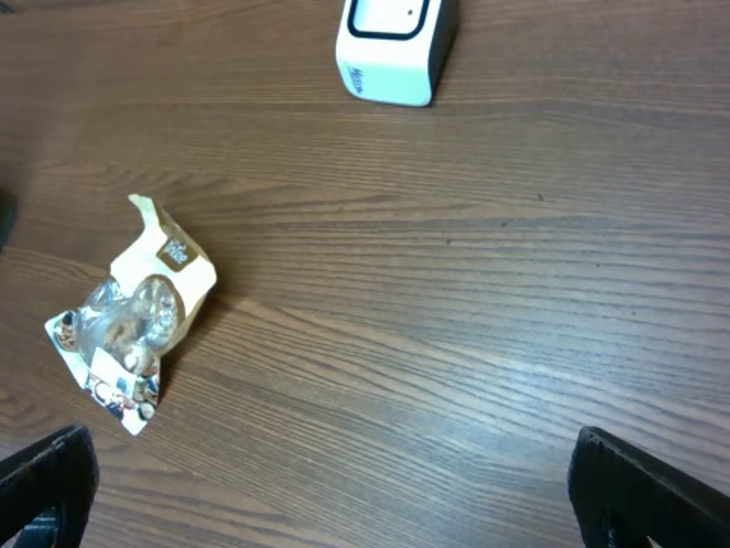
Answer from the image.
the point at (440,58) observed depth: 0.450 m
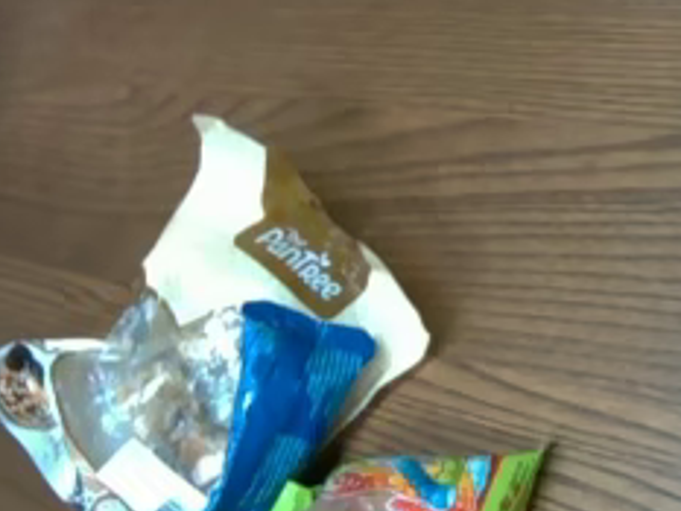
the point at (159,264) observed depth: 0.506 m
